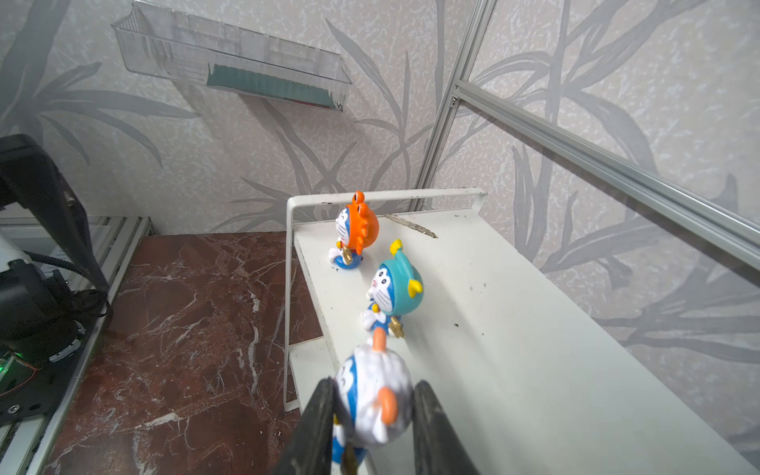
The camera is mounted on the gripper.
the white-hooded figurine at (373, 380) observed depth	8.6 cm
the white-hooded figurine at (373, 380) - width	2.4 cm
